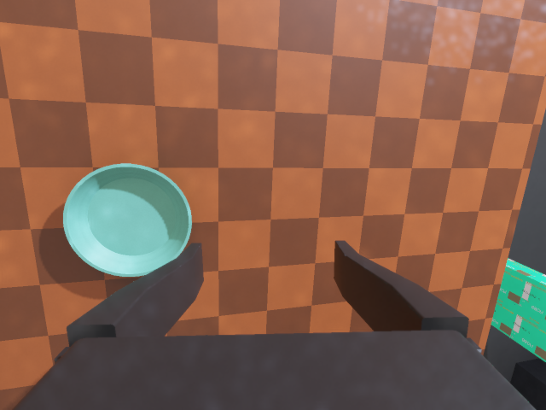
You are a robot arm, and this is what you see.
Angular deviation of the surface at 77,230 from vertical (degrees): 42
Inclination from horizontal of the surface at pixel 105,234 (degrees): 0
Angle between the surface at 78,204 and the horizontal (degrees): 47
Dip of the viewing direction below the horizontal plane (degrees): 69
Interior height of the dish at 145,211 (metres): 0.010
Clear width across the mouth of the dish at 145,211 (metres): 0.072
